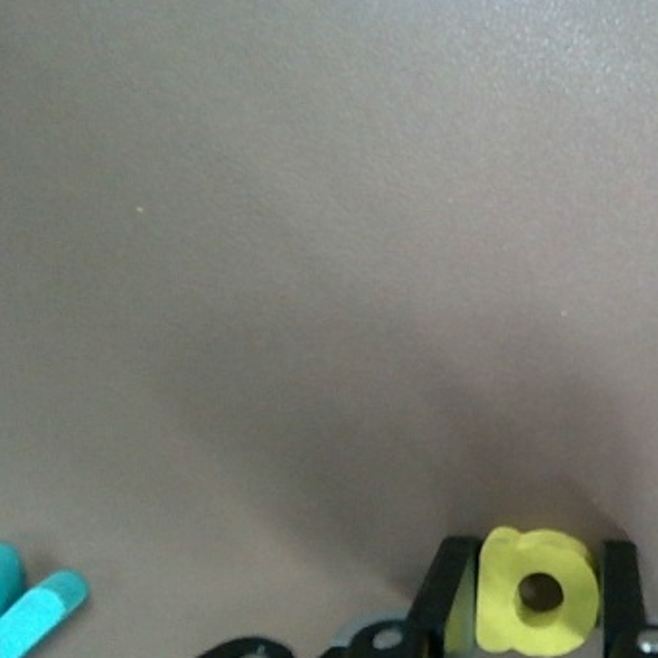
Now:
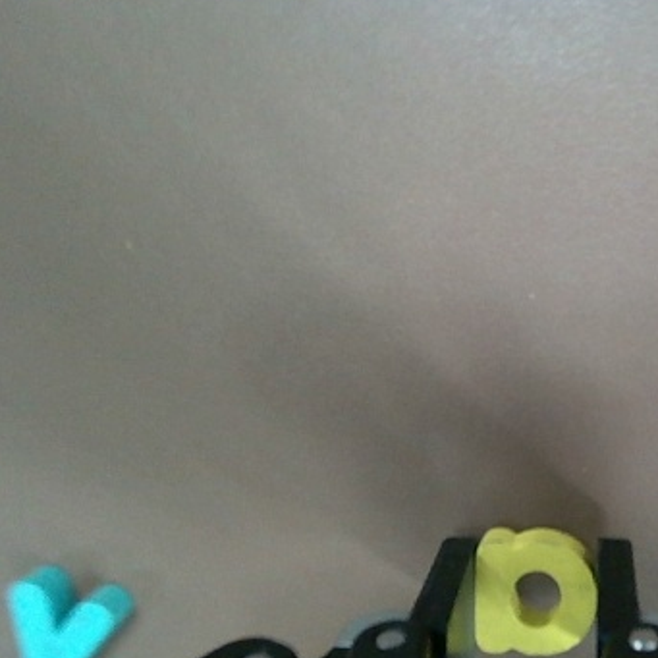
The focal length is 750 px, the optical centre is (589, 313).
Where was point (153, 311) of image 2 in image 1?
[152, 282]
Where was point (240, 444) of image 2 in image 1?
[229, 432]
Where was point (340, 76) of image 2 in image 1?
[384, 60]
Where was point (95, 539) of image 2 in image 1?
[55, 519]
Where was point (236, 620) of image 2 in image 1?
[200, 619]
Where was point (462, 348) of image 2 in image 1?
[478, 354]
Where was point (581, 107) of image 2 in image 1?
[629, 122]
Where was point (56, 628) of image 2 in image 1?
[1, 613]
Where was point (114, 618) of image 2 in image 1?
[65, 607]
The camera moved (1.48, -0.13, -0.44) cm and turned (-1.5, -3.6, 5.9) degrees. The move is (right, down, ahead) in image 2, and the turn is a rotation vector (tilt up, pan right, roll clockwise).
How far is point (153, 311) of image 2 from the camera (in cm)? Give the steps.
In image 1: (152, 282)
Lens distortion: small
Without the rotation = (152, 282) rotated by (1.5, 3.6, -5.9) degrees = (211, 305)
Shift in x = 211 - 153 = 58 px
Pixels from centre = 211 - 589 = -378 px
Depth = (focal length * move right - pixels from centre * move ahead) / shift = (750 * 1.48 - (-378) * (-0.44)) / 58 = (1110 - 166.32) / 58 = 943.68 / 58 = 16.3 cm
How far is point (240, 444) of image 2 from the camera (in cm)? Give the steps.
In image 1: (229, 432)
Lens distortion: small
Without the rotation = (229, 432) rotated by (1.5, 3.6, -5.9) degrees = (299, 442)
Shift in x = 299 - 240 = 59 px
Pixels from centre = 299 - 589 = -290 px
Depth = (focal length * move right - pixels from centre * move ahead) / shift = (750 * 1.48 - (-290) * (-0.44)) / 59 = (1110 - 127.6) / 59 = 982.4 / 59 = 16.7 cm
